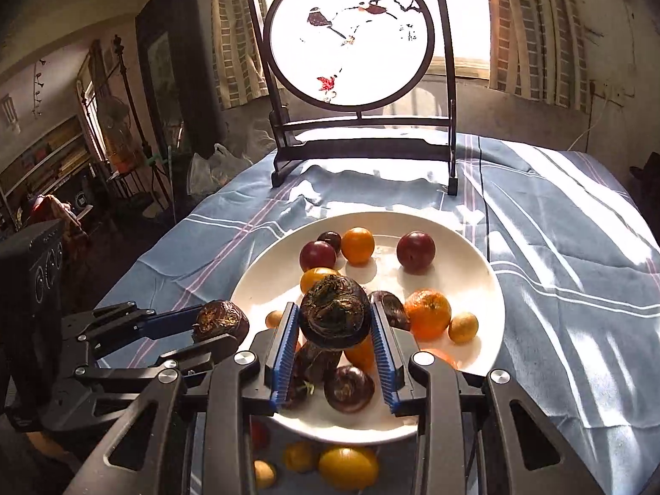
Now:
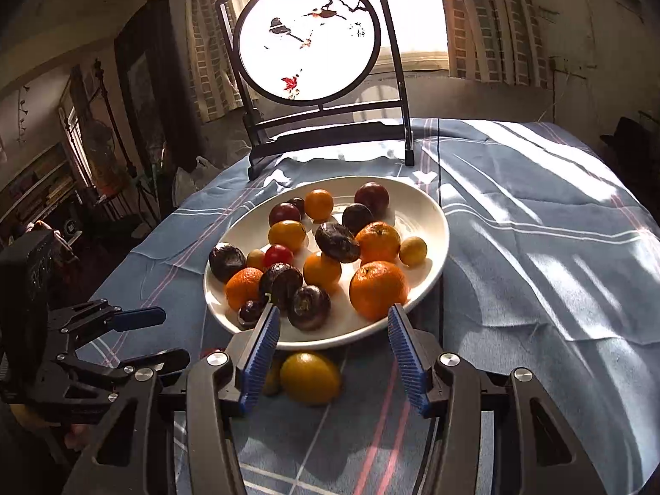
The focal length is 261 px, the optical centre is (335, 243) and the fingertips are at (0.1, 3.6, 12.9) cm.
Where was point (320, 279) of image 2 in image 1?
[363, 359]
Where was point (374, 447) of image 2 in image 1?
out of view
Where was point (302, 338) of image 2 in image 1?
[342, 420]
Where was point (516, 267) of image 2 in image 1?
[556, 346]
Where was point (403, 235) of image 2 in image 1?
[453, 305]
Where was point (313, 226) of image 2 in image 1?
[348, 267]
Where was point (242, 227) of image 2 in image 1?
[267, 261]
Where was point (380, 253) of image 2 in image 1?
[431, 329]
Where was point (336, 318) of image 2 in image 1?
[380, 401]
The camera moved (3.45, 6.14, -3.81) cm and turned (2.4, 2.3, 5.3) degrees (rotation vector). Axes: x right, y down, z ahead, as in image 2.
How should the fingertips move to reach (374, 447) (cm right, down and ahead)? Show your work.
Match in image 1: out of view, so can't triangulate
Estimated depth ≈ 12.5 cm
Right of the camera ≈ 2.4 cm
Down from the camera ≈ 12.7 cm
From the fingertips = (right, down, depth) − fingertips = (2.4, 12.7, 12.5) − (0.1, 3.6, 12.9) = (2.3, 9.1, -0.4) cm
Between the fingers? no
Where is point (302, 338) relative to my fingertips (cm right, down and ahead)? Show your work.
Match in image 1: (342, 420)
Lens distortion: too large to triangulate
Estimated depth ≈ 19.7 cm
Right of the camera ≈ -2.6 cm
Down from the camera ≈ 7.5 cm
From the fingertips = (right, down, depth) − fingertips = (-2.6, 7.5, 19.7) − (0.1, 3.6, 12.9) = (-2.7, 3.9, 6.8) cm
Between the fingers? no
